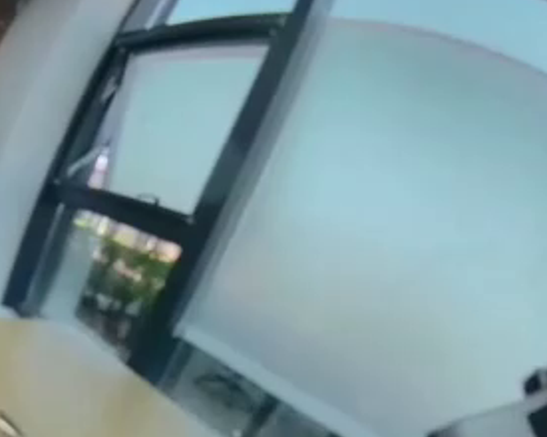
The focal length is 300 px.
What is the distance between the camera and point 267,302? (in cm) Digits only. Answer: 88.1
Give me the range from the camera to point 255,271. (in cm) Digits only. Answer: 92.4
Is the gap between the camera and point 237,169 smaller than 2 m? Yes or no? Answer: Yes
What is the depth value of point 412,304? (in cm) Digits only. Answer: 80.9
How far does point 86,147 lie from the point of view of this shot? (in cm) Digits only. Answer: 135.6
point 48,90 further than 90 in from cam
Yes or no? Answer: No
